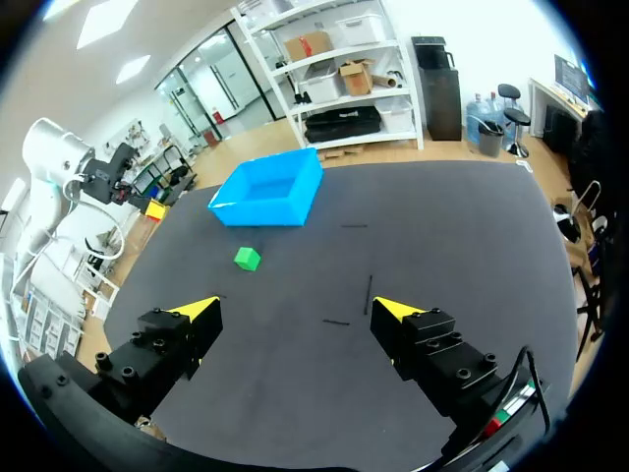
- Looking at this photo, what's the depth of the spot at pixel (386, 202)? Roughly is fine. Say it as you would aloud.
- Thirty-five centimetres.
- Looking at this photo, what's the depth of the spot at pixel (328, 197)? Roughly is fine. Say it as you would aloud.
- Forty-two centimetres.
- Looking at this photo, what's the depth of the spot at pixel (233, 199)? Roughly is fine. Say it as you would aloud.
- Fifty centimetres.
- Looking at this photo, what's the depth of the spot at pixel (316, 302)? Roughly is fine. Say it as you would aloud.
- Twenty-eight centimetres.
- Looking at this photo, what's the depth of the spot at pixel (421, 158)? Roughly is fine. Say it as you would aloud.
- One hundred forty-two centimetres.
